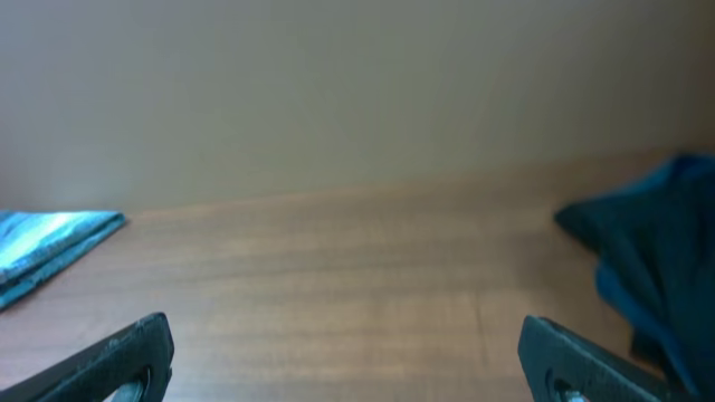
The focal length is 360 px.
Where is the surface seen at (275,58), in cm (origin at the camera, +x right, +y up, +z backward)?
(-11.9, 21.4, -54.8)

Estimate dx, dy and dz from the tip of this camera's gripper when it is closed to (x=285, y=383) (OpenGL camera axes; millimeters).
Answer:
(-65, -139, -246)

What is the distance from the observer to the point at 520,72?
53.0cm

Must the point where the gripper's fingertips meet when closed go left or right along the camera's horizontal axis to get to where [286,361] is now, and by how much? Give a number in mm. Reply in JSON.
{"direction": "left", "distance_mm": 67}

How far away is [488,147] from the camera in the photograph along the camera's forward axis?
0.60 m

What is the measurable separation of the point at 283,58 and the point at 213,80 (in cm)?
12.1

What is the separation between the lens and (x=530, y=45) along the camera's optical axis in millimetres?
510

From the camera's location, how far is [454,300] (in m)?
0.39

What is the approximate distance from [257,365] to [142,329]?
31.8 centimetres

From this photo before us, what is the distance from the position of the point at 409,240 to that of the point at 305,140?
0.25m

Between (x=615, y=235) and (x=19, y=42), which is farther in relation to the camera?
(x=19, y=42)

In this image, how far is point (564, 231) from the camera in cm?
45.5

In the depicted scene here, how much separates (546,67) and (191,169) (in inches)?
24.11

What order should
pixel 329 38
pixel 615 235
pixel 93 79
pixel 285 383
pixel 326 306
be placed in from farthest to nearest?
1. pixel 93 79
2. pixel 329 38
3. pixel 326 306
4. pixel 285 383
5. pixel 615 235

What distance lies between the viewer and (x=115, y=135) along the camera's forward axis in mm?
641

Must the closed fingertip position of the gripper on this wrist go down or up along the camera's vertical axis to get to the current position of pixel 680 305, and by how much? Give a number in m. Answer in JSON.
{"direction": "down", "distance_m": 0.039}

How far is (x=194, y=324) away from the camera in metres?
0.43

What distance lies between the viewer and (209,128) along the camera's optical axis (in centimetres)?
62.0

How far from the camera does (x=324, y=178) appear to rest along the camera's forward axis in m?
0.65

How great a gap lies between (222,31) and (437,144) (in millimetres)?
374

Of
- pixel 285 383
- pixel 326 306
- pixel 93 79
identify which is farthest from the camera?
pixel 93 79

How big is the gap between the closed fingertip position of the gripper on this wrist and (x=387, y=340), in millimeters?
290

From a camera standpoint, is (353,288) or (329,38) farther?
(329,38)

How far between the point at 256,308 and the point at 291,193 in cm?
28.0

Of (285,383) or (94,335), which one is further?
(94,335)

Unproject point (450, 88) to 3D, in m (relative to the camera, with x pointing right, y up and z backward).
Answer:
(0.148, 0.169, -0.552)

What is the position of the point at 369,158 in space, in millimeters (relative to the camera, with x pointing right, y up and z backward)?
(26, 72, -623)
